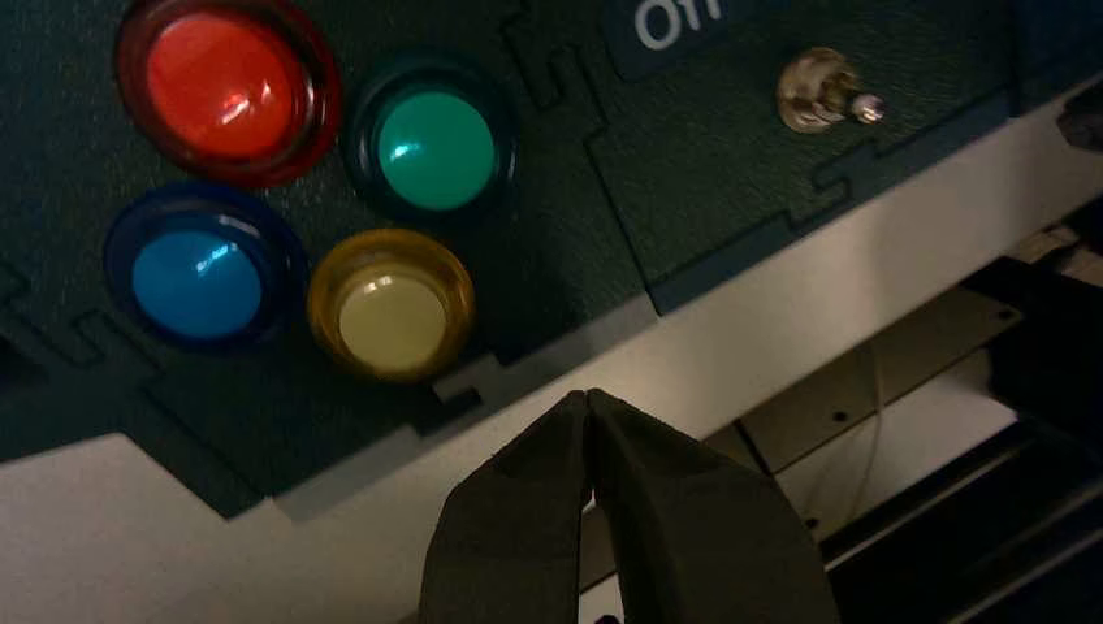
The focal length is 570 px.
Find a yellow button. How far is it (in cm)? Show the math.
Pixel: (393, 321)
Endpoints: (306, 306), (475, 306)
Size in pixels = 475 - 306 = 169 px
Real size ≈ 3.3 cm
Distance from the camera = focal length · real size / size in pixels = 570 · 3.3 / 169 = 11.1 cm
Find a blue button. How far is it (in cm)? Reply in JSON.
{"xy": [198, 285], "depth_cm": 9.9}
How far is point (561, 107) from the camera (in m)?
0.109
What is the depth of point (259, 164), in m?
0.097
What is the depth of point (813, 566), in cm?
7.0
